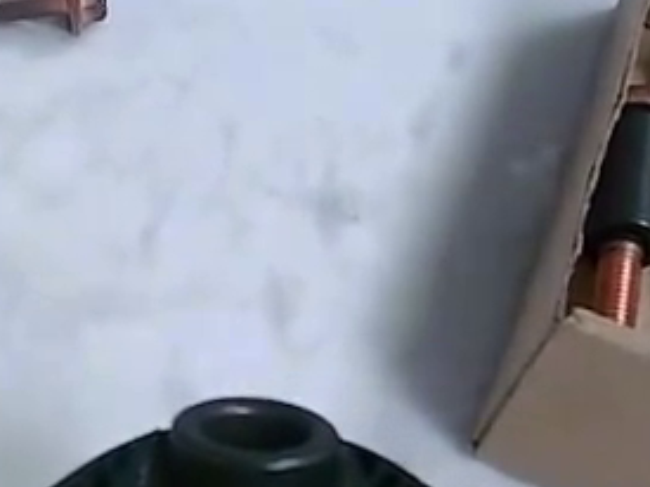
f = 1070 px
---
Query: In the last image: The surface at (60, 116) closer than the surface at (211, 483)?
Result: No.
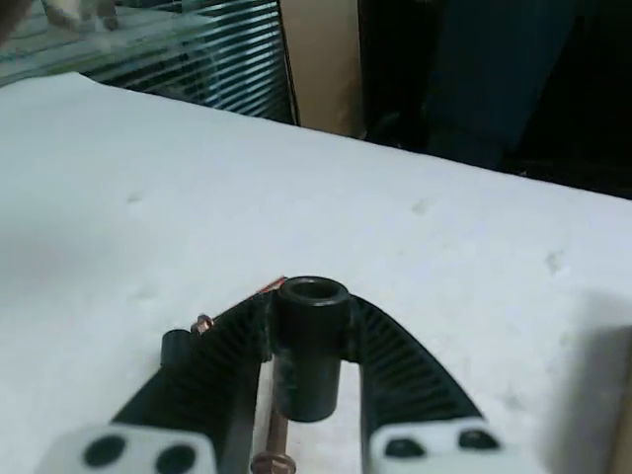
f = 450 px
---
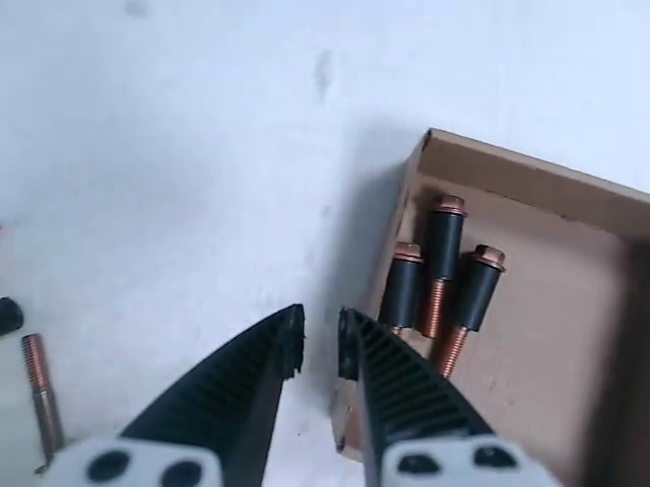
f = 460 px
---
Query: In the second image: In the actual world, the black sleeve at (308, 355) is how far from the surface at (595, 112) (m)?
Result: 0.395
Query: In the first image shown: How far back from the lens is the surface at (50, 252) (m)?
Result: 0.212
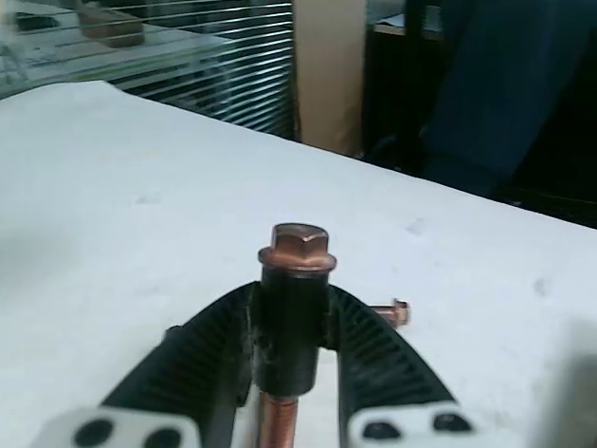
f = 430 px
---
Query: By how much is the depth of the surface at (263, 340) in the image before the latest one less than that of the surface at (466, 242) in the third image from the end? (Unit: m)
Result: 0.190
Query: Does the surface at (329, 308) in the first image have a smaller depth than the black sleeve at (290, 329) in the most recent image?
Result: No.
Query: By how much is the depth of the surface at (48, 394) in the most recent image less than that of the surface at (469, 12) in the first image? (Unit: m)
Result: 0.045
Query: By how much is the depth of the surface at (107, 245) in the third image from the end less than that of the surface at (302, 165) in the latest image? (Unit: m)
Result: 0.101
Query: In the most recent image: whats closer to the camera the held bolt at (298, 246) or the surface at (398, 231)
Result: held bolt at (298, 246)
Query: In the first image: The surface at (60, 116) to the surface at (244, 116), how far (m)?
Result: 0.040
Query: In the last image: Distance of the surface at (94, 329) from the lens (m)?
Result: 0.254
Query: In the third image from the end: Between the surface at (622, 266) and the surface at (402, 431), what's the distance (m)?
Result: 0.276
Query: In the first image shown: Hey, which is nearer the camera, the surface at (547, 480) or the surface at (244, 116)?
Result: surface at (547, 480)
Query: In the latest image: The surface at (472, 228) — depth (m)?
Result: 0.342
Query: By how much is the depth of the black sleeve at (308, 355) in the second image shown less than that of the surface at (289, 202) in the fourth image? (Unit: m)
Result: 0.240
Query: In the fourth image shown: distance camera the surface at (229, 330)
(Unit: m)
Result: 0.097
